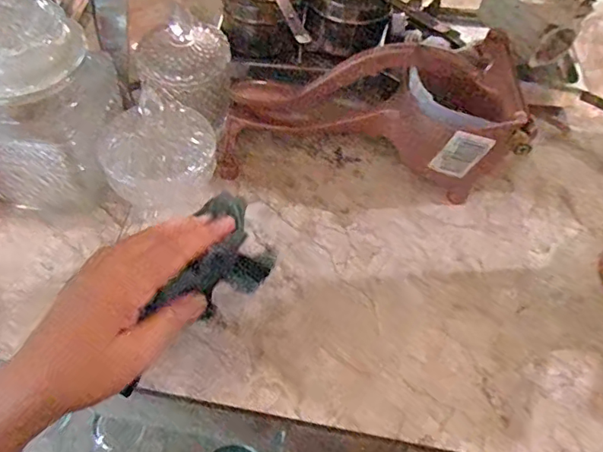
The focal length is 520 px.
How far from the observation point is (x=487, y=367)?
405 mm

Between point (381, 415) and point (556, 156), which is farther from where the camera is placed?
point (556, 156)

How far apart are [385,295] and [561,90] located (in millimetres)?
306

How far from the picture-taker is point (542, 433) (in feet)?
1.268

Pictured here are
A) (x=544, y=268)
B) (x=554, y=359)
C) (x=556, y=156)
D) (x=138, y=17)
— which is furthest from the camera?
(x=138, y=17)

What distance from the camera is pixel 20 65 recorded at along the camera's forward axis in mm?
324

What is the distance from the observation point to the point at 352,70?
17.06 inches

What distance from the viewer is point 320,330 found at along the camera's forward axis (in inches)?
15.97

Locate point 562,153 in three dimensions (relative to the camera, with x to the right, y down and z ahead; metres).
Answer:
(0.236, -0.069, 0.537)

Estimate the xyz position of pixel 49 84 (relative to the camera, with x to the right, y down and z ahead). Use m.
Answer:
(-0.178, -0.100, 0.338)

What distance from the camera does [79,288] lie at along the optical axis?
0.306 metres

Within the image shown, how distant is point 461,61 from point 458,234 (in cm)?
14.0

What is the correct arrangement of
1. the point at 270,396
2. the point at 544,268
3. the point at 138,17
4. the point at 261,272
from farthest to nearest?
the point at 138,17 > the point at 544,268 > the point at 270,396 > the point at 261,272

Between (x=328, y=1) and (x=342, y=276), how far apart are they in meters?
0.284

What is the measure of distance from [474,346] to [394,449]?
226mm

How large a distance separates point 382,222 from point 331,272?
0.230ft

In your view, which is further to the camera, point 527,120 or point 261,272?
point 527,120

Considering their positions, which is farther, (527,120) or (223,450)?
(223,450)

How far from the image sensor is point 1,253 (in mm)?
394

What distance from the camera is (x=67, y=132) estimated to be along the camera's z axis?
14.20 inches

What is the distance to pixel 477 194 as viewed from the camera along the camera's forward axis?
49.5cm

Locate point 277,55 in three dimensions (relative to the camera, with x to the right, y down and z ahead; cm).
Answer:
(-2.8, -18.8, 56.7)

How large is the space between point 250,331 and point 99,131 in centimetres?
20.1
